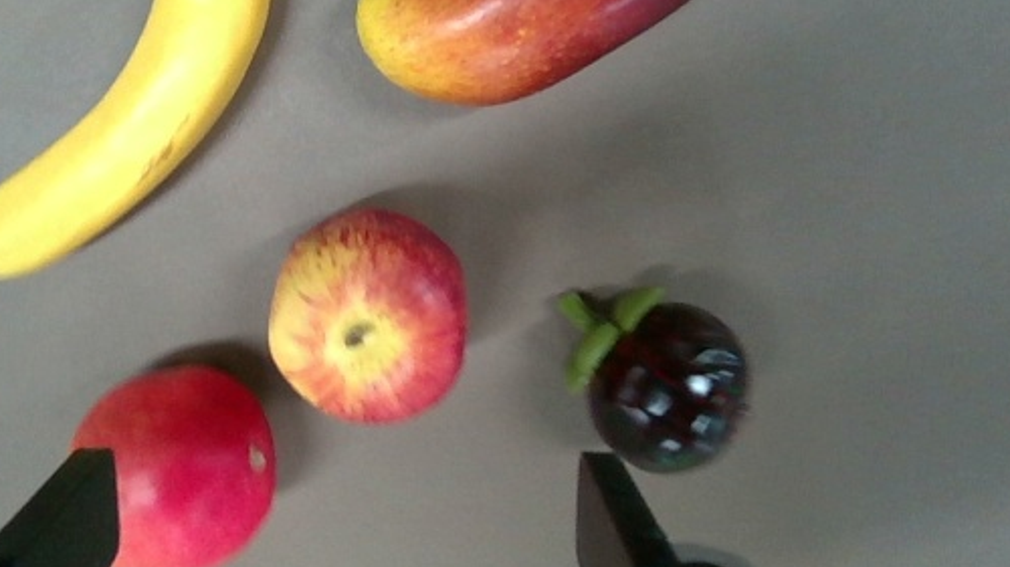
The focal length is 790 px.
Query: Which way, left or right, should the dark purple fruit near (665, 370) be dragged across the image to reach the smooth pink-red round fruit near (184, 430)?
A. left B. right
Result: A
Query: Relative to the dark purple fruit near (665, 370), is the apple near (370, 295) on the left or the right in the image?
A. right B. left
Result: B
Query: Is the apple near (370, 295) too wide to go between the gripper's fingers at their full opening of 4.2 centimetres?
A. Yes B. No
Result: A
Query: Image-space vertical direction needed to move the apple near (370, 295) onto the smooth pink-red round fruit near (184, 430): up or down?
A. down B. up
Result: A
